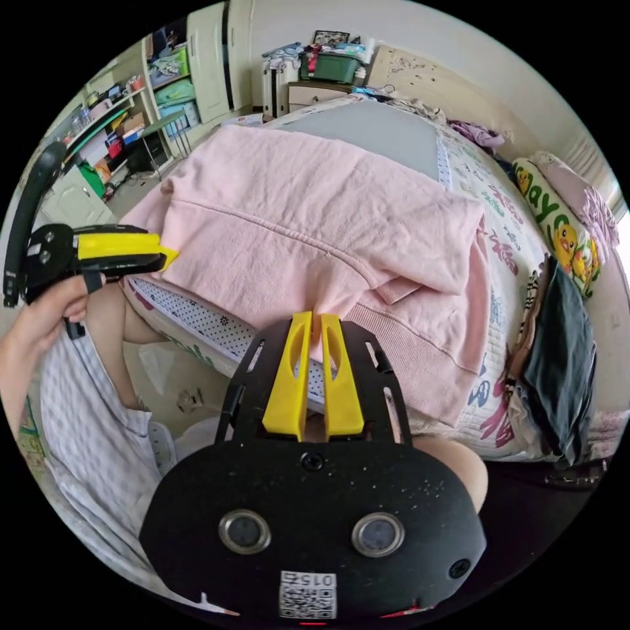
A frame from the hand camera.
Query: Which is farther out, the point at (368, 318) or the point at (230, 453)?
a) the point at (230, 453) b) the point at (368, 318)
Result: b) the point at (368, 318)
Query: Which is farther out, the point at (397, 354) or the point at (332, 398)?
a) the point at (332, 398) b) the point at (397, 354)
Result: b) the point at (397, 354)
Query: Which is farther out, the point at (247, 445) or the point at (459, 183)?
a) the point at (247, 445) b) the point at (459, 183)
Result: b) the point at (459, 183)
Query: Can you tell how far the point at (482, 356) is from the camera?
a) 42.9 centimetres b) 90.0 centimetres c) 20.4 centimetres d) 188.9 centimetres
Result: c) 20.4 centimetres
